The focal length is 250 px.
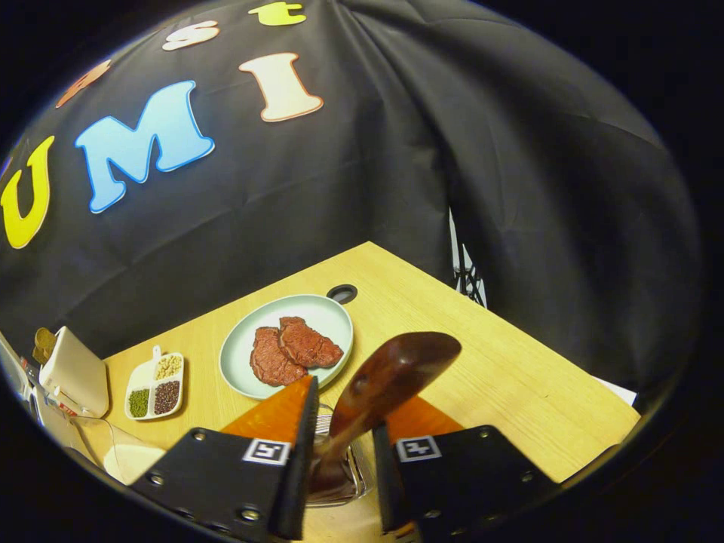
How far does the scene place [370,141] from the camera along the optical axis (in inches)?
22.24

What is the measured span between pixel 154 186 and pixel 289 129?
0.354m

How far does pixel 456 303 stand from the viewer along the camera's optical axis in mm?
328

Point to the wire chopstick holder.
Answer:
[338,475]

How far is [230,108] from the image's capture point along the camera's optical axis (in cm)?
38.4

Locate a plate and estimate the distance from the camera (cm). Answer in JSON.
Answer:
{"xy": [332, 320], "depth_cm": 33.3}

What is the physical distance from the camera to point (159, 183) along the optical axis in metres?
0.364

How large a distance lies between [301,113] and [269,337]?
579mm

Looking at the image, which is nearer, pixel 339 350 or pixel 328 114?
pixel 339 350

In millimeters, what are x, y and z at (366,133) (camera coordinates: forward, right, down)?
(554, 20, -418)

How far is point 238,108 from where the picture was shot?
1.292 feet

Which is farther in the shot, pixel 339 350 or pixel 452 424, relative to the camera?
pixel 339 350

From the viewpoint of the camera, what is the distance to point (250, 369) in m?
0.280

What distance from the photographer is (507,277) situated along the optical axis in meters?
0.573

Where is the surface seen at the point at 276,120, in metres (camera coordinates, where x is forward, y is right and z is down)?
(0.452, -0.195, -0.418)

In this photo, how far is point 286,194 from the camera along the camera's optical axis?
1.743ft

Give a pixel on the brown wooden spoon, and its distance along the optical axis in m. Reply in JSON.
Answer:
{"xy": [395, 374], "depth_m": 0.067}

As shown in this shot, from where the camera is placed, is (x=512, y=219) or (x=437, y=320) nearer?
(x=437, y=320)

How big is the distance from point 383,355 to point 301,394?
0.072m

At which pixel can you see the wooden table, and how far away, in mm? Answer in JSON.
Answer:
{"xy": [497, 377], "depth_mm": 212}

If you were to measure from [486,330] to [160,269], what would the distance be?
653 mm

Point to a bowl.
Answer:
(139, 462)
